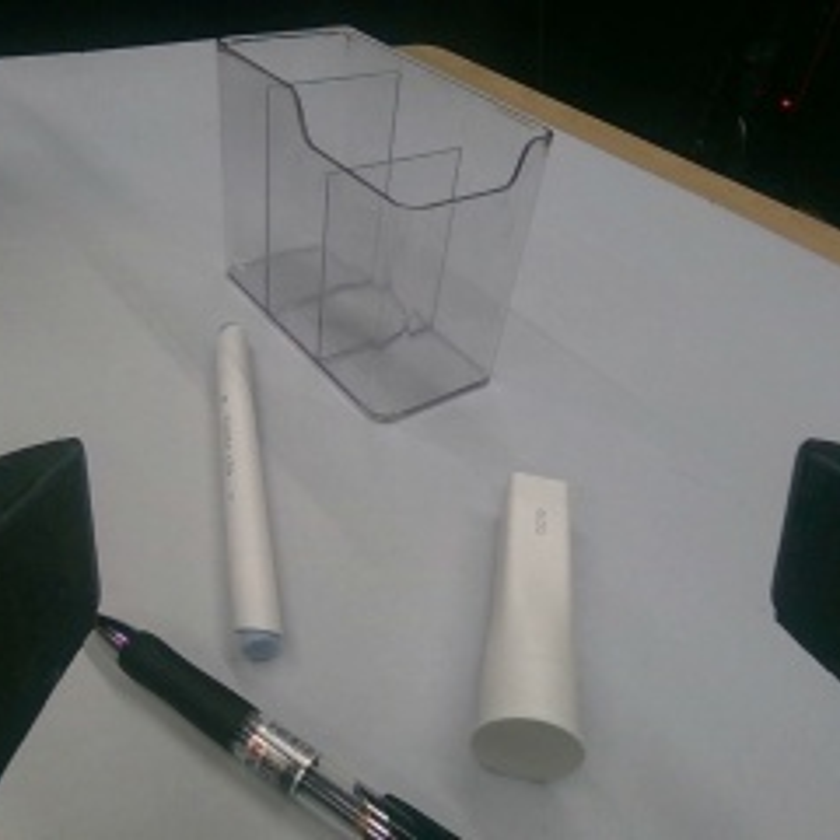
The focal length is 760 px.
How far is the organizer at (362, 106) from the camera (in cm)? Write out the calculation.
Real span: about 12.4 cm
Edges: (315, 362), (395, 54)
Span in the image = sqrt((395 - 315)^2 + (362 - 54)^2) = 318 px
Depth = focal length * real span / span in the image = 760 * 12.4 / 318 = 29.6 cm
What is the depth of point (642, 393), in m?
0.31
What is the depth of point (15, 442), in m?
0.26
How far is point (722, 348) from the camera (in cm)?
34.2
